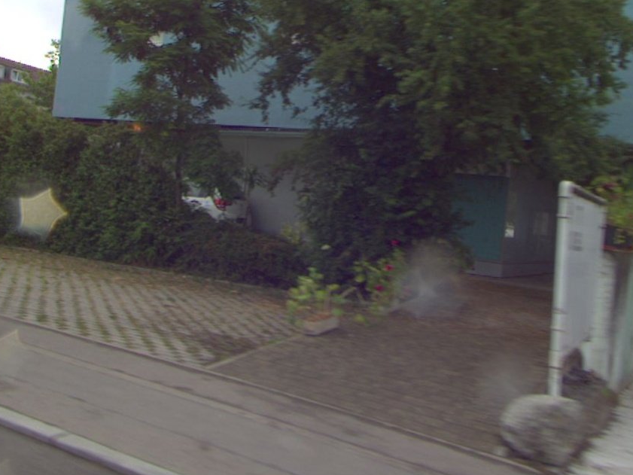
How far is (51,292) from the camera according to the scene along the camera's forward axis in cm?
954

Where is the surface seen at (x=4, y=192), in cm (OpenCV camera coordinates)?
(-724, -100, 1671)

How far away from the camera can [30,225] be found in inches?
652

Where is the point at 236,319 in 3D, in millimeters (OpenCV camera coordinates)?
(-1032, 1007, 9493)

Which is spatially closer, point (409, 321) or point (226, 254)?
point (409, 321)

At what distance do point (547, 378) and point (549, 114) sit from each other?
169 inches

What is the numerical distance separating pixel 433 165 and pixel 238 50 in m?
5.38

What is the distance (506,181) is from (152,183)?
7944mm

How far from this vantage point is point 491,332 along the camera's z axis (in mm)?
9148

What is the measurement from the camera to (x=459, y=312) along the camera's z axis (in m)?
10.6

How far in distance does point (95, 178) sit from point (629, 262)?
10744 millimetres

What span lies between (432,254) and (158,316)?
5.04 meters

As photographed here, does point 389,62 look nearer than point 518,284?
Yes

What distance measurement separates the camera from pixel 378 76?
456 inches

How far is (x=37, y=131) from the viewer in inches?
645

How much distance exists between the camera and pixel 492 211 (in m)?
17.3

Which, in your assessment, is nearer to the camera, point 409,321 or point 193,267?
point 409,321

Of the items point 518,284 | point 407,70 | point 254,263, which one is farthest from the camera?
point 518,284

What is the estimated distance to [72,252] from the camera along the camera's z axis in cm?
1613

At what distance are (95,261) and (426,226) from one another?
23.6 feet

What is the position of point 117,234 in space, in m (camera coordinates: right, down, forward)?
(-4.18, -0.06, 15.33)

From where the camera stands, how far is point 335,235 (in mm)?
13281

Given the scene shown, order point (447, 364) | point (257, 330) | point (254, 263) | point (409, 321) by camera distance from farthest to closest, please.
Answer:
point (254, 263) > point (409, 321) > point (257, 330) > point (447, 364)
